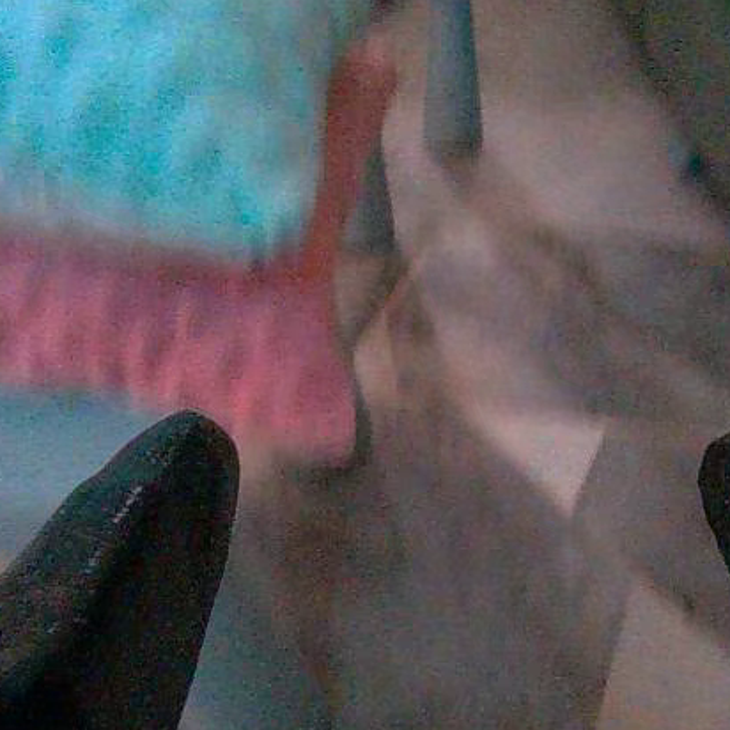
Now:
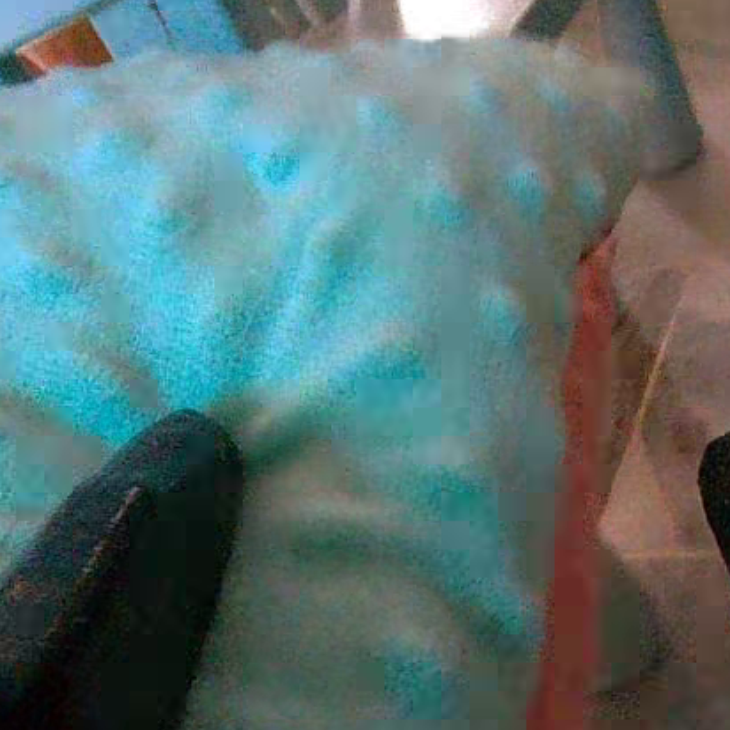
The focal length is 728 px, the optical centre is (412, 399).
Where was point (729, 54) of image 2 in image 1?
[513, 85]
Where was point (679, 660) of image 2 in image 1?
[380, 458]
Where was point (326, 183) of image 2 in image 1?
out of view
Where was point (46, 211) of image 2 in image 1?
out of view
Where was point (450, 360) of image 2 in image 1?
out of view
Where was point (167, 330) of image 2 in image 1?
out of view
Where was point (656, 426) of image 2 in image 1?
[399, 314]
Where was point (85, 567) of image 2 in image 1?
on the gripper
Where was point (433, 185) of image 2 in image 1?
out of view
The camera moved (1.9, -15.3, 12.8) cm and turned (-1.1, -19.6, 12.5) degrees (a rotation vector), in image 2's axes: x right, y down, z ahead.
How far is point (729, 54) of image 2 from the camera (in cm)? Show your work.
Same point in image 1: (513, 85)
Lens distortion: small
Without the rotation = (513, 85) rotated by (1.1, 19.6, -12.5) degrees = (706, -8)
Shift in y = -8 - 54 = -62 px
Pixels from centre = -8 - 399 = -407 px
Depth = (focal length * move down - pixels from centre * move ahead) / shift = (728 * (-15.3) - (-407) * 12.8) / (-62) = (-11138.4 - (-5209.6)) / (-62) = -5928.8 / (-62) = 95.6 cm
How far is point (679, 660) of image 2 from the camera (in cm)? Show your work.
Same point in image 1: (380, 458)
Lens distortion: small
Without the rotation = (380, 458) rotated by (1.1, 19.6, -12.5) degrees = (647, 424)
Shift in y = 424 - 660 = -236 px
Pixels from centre = 424 - 399 = 25 px
Depth = (focal length * move down - pixels from centre * move ahead) / shift = (728 * (-15.3) - 25 * 12.8) / (-236) = (-11138.4 - 320) / (-236) = -11458.4 / (-236) = 48.6 cm
